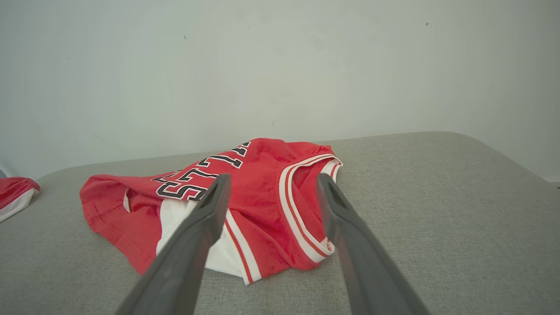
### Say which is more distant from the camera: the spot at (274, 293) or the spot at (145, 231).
The spot at (145, 231).

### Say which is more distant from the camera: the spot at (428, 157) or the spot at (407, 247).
The spot at (428, 157).

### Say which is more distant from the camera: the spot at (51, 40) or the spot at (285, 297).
The spot at (51, 40).

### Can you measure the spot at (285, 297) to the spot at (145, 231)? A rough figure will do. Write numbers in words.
One hundred seventy-three millimetres.

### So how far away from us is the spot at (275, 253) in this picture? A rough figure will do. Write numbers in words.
Two hundred seven millimetres.

